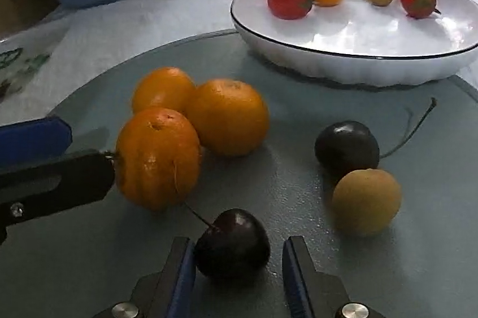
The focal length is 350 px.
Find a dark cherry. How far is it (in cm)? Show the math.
Position in the image: (233, 252)
Opposite edges: (196, 244), (270, 243)
Apparent size = √((270 − 196)² + (244 − 243)²) = 74 px
Real size ≈ 2.5 cm
Depth = focal length × real size ÷ apparent size = 350 × 2.5 ÷ 74 = 11.8 cm
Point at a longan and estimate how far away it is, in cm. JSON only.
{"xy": [365, 201], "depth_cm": 11.5}
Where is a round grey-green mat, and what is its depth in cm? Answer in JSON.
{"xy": [469, 238], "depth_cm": 11.5}
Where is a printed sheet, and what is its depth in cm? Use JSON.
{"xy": [5, 63], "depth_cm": 32.3}
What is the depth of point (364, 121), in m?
0.168
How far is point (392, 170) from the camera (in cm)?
14.5
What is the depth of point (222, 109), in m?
0.147
